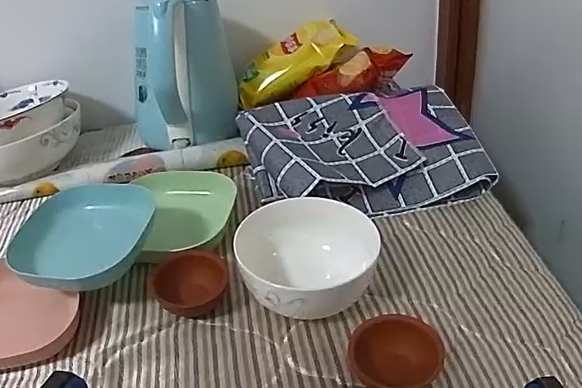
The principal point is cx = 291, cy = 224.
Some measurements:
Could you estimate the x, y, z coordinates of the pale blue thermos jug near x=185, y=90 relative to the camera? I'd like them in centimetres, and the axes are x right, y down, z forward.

-14.5, -17.9, 59.6

